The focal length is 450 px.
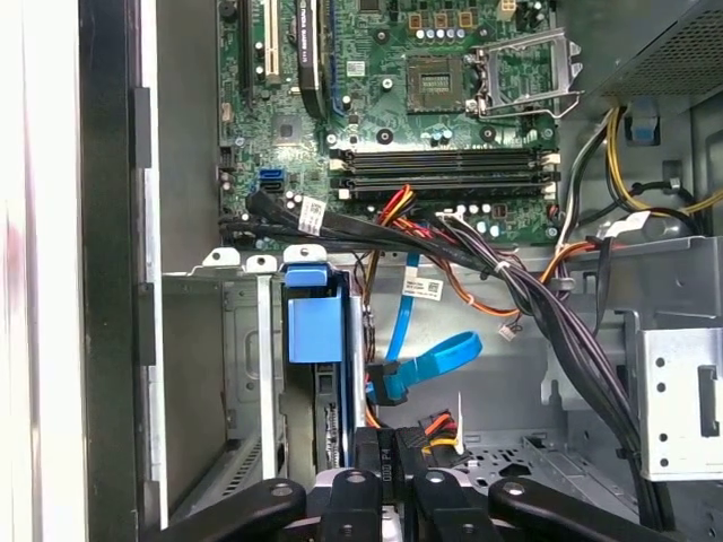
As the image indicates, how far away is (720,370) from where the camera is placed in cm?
17.8

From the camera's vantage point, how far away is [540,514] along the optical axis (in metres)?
0.097

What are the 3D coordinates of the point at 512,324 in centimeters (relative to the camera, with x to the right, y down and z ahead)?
(11.4, 3.6, 33.1)

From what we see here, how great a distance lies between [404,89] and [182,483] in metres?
0.290

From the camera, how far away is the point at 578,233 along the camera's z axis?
331mm

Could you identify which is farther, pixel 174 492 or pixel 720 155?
pixel 720 155

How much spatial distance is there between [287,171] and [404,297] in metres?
0.127

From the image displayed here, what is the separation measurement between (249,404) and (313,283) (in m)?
0.192

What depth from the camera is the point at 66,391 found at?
34.1cm

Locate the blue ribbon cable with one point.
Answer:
(435, 356)

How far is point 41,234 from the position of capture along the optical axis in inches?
13.48

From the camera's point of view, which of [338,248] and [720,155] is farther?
[720,155]

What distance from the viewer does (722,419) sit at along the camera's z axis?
178 mm

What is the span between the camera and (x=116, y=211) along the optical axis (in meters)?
0.167

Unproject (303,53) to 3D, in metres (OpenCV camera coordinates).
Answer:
(-0.032, -0.129, 0.258)

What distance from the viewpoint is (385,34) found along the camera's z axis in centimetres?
32.8

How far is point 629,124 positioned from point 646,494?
0.864ft

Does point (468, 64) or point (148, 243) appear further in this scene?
point (468, 64)
